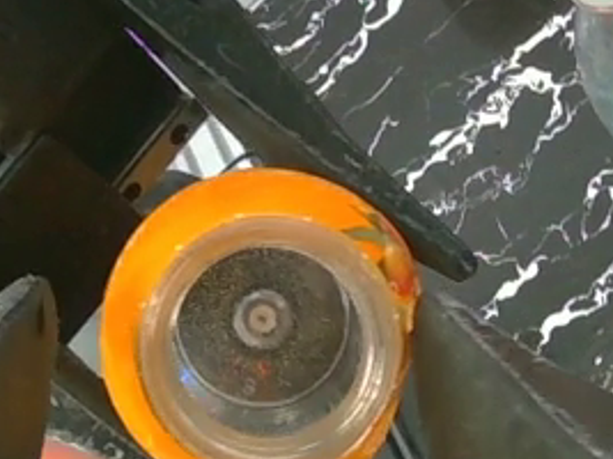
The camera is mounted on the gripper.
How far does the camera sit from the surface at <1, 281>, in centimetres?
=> The depth is 19.9 centimetres.
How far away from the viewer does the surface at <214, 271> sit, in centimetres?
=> 15.4 centimetres, roughly.
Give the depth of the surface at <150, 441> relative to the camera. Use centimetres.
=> 15.3 centimetres or so.
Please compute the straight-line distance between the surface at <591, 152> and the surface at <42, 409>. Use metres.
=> It's about 0.437 metres.
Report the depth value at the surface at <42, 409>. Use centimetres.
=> The camera is 14.0 centimetres from the surface at <42, 409>.
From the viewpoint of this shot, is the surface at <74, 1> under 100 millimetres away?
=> nope
